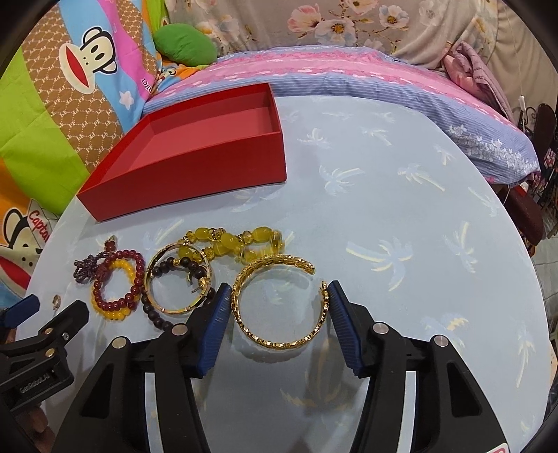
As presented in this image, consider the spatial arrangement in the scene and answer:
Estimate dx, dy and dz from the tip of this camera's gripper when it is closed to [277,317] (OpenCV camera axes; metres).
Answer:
(-0.003, 0.013, -0.006)

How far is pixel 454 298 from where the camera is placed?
0.110 meters

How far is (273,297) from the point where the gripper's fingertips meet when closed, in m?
0.007

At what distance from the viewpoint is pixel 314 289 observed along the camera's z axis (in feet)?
0.433

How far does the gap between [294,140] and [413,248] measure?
184 mm

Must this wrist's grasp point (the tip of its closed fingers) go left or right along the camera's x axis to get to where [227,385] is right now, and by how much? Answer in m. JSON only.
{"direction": "left", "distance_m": 0.031}

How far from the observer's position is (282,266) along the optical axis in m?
0.144

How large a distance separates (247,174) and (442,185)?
20.0cm

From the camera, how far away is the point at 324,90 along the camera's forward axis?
15.13 inches

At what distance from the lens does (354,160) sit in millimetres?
210

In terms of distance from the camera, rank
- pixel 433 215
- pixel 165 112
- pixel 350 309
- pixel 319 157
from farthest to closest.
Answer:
pixel 165 112 > pixel 319 157 > pixel 433 215 > pixel 350 309

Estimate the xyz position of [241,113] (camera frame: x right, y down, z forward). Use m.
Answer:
(-0.066, -0.209, 0.329)

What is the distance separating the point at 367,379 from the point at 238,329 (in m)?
0.082

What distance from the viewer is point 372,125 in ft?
0.865

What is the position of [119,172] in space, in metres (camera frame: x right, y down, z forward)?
(-0.235, -0.091, 0.244)

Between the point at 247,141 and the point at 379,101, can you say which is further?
the point at 379,101

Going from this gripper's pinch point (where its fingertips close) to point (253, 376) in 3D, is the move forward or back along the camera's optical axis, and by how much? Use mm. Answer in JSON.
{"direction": "back", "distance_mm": 27}

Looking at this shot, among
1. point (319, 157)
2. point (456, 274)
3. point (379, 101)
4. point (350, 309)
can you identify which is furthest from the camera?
point (379, 101)

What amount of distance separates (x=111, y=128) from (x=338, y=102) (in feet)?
1.597

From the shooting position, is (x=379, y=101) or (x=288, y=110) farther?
(x=379, y=101)

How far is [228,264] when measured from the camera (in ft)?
0.492

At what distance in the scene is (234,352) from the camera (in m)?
0.112

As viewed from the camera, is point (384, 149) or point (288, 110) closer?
point (384, 149)

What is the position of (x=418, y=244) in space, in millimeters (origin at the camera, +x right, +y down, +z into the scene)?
(106, 8, 141)

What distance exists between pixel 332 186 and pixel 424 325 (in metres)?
0.138

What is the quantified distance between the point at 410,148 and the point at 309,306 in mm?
233

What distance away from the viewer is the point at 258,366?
106 millimetres
